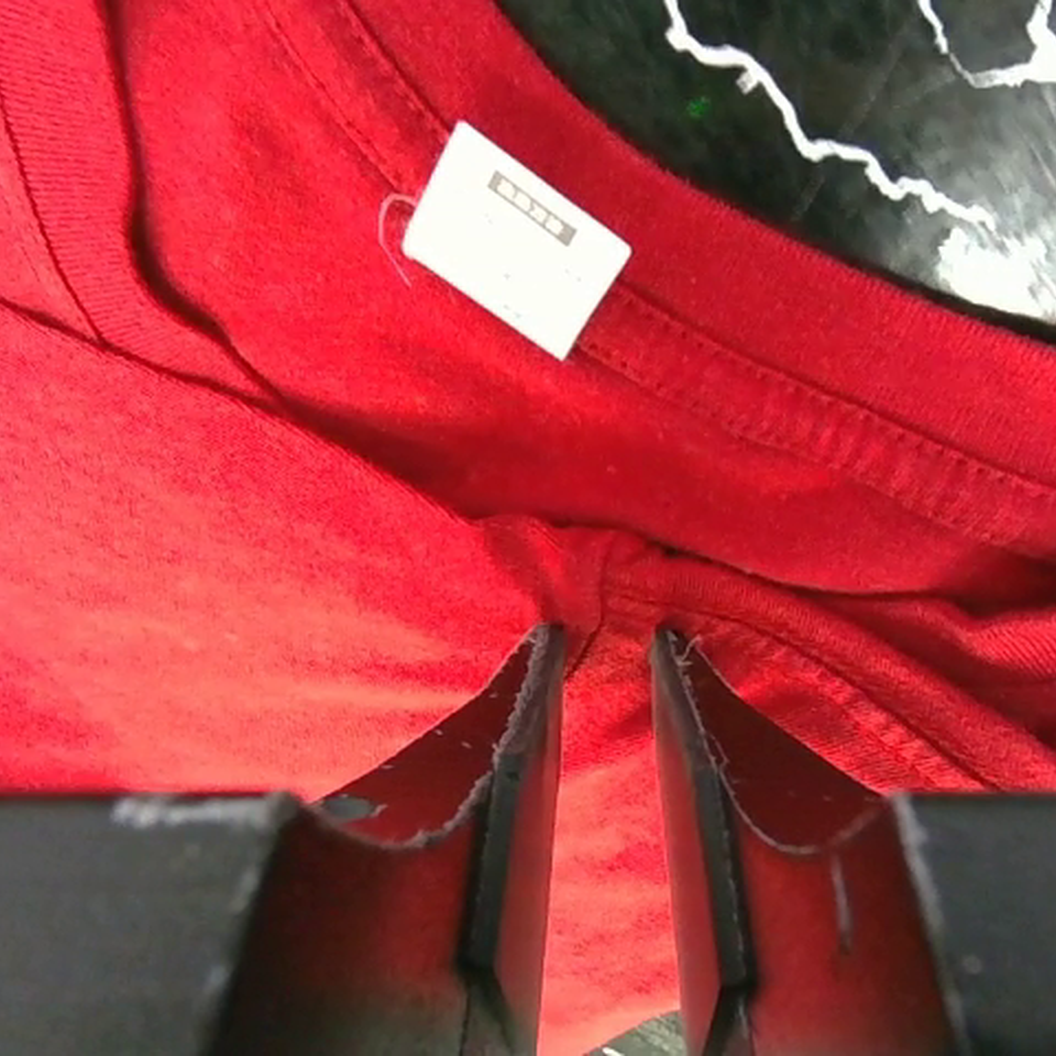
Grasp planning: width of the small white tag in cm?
about 2.0 cm

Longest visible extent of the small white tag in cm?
about 2.8 cm

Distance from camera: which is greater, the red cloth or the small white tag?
the red cloth

